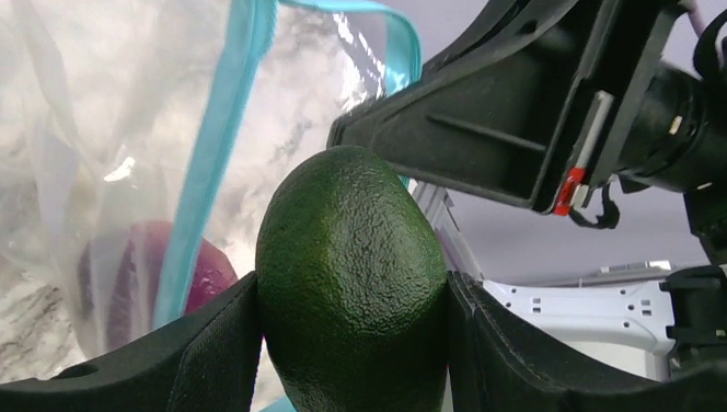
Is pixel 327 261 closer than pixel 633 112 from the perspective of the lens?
Yes

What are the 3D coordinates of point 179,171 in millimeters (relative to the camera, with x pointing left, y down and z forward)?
(164, -30, 428)

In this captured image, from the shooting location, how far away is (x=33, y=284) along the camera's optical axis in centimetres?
32.2

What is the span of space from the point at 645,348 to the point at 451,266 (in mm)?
389

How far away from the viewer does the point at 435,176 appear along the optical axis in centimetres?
17.5

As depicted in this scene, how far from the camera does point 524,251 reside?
86.0 cm

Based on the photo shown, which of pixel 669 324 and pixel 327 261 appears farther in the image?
pixel 669 324

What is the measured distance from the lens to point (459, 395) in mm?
115

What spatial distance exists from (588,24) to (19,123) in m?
0.359

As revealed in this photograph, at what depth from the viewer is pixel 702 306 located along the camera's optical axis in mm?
433

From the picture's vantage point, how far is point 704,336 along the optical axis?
42.4 centimetres

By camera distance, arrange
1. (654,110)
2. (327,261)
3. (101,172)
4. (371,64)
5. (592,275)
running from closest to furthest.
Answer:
(327,261) < (654,110) < (101,172) < (371,64) < (592,275)

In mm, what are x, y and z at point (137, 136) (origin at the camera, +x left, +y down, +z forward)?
(189, -58, 404)

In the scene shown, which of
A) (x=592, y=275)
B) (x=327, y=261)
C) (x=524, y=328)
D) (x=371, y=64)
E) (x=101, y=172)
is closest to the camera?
(x=524, y=328)

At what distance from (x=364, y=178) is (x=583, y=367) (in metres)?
0.074

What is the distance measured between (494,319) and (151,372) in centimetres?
6.6

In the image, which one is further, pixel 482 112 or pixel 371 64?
pixel 371 64

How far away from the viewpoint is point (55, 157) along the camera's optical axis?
0.349 m

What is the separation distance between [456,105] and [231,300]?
4.17 inches

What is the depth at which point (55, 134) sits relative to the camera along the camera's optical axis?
0.352 metres

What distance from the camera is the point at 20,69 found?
13.47 inches

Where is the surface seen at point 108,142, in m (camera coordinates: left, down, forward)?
(0.202, -0.050, 0.383)

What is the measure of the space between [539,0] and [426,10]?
0.533m
